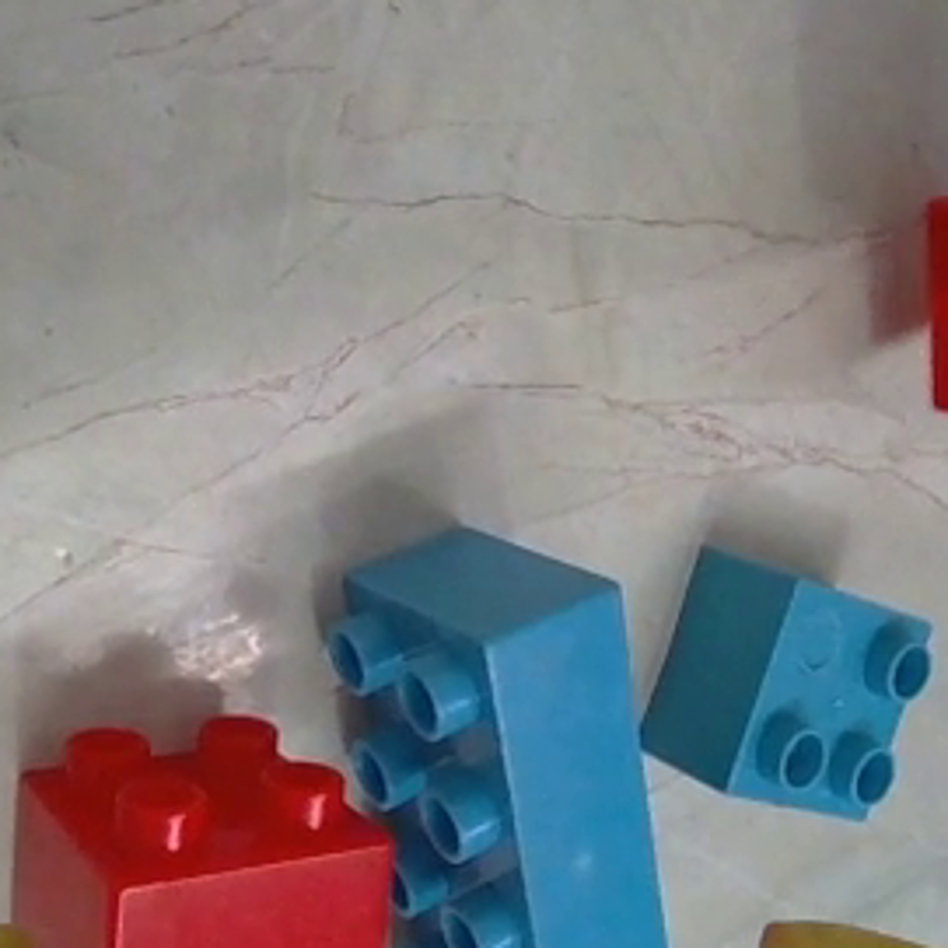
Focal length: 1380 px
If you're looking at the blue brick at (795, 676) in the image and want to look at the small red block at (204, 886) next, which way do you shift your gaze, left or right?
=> left
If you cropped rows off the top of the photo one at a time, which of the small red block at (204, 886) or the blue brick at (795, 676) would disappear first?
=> the blue brick
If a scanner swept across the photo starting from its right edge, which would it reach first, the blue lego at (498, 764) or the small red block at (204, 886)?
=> the blue lego
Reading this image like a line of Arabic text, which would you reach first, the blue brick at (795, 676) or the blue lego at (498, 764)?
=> the blue brick
